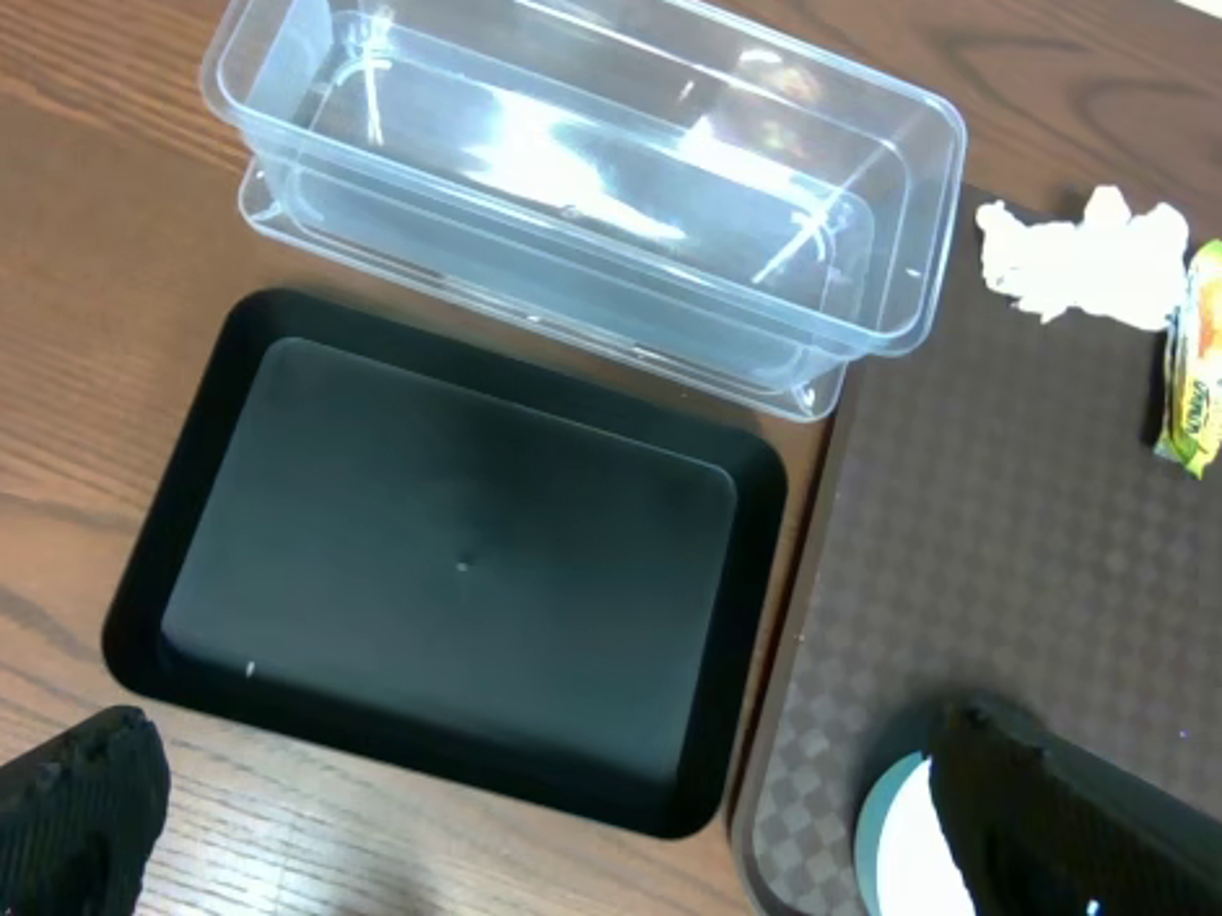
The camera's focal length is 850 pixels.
How much is the width of the black tray seen at (450, 566) in centimetres?
=> I'd say 19.7 centimetres.
The black tray seen at (450, 566): how long in centimetres?
=> Best guess, 28.1 centimetres.
Estimate the camera's range to the black tray seen at (450, 566). Measure in centimetres.
=> About 39.9 centimetres from the camera.
